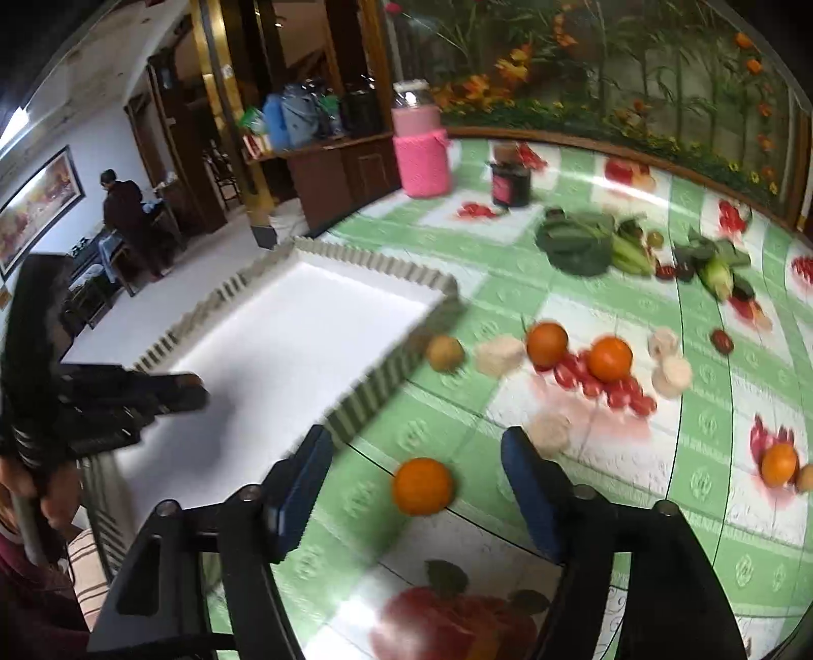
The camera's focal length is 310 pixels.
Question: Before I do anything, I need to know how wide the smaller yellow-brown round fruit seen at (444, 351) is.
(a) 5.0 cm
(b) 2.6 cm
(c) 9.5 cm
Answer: (b) 2.6 cm

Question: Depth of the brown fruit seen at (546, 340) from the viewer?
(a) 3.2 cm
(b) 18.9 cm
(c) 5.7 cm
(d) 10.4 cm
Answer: (b) 18.9 cm

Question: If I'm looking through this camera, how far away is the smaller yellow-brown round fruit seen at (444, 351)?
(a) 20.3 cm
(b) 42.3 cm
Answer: (a) 20.3 cm

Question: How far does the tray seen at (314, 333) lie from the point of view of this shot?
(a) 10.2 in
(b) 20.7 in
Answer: (a) 10.2 in

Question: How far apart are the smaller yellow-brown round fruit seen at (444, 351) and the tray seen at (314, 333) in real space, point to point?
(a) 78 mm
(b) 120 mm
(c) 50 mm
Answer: (b) 120 mm

